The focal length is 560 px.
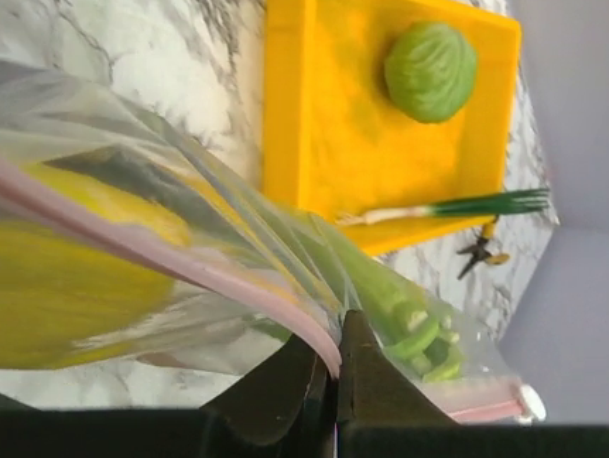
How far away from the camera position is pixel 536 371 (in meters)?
0.942

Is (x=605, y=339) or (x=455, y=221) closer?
(x=455, y=221)

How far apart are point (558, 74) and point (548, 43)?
58 mm

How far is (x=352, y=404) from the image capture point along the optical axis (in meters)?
0.082

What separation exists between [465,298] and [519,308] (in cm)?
25.0

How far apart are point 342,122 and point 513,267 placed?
0.552 meters

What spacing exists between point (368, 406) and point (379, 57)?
0.536 m

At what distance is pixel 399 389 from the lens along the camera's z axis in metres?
0.088

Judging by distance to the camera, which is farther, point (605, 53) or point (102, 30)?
point (605, 53)

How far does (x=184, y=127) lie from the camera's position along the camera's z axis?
1.424 ft

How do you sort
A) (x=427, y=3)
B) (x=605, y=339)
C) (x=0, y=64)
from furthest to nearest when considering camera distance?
(x=605, y=339), (x=427, y=3), (x=0, y=64)

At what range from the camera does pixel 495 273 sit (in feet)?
2.964

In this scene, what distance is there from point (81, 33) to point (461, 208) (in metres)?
0.451

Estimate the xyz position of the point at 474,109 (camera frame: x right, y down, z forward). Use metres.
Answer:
(0.221, -0.155, 0.707)

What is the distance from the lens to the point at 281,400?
3.29 inches

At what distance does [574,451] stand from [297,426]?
0.158ft

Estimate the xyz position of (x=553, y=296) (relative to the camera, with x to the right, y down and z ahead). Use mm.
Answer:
(478, 128, 1016)

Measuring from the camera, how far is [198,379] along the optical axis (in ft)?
1.613

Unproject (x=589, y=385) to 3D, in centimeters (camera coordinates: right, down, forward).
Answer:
(48.5, 26.5, 88.3)

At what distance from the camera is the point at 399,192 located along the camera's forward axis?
2.114 ft

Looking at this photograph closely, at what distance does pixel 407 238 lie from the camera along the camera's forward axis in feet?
1.884

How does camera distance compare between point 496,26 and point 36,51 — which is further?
point 496,26

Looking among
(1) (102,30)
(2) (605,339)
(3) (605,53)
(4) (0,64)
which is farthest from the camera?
(2) (605,339)
